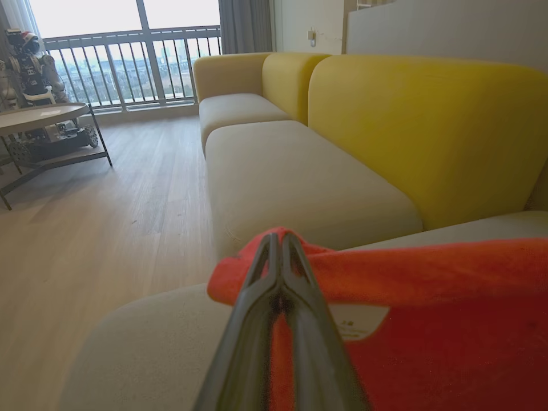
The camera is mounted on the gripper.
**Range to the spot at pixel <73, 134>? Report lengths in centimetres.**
~232.6 centimetres

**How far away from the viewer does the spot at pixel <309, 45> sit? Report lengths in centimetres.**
~219.6 centimetres

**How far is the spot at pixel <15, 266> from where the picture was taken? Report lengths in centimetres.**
~118.0 centimetres

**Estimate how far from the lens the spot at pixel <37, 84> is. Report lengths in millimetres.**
~2128 millimetres

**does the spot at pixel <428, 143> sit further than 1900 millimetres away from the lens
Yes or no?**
No

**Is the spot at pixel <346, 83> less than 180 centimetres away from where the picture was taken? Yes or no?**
Yes

